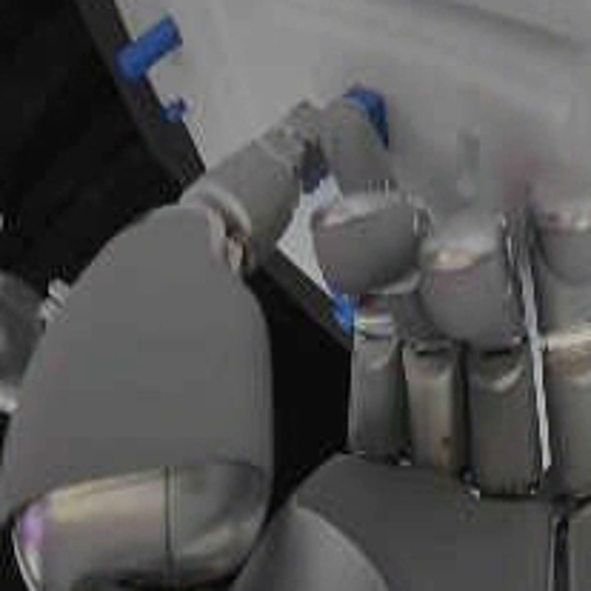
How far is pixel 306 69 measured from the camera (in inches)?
5.57

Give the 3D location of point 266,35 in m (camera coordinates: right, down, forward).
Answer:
(-0.014, -0.088, 0.152)

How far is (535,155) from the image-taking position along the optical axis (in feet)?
0.27

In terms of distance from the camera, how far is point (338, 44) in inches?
4.55

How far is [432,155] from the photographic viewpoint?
11.3 centimetres

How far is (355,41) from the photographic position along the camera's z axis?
10.9 cm

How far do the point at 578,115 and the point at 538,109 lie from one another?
0.033 feet

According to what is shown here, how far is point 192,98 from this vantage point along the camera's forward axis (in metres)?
0.25

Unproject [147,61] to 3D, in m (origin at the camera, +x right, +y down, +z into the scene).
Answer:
(-0.083, -0.098, 0.189)

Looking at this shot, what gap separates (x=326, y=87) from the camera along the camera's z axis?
0.447 ft

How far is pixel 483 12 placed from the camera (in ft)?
0.25

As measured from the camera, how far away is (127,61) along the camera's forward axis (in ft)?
0.61

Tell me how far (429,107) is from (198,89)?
17.7cm

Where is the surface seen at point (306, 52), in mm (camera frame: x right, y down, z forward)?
(3, -72, 134)
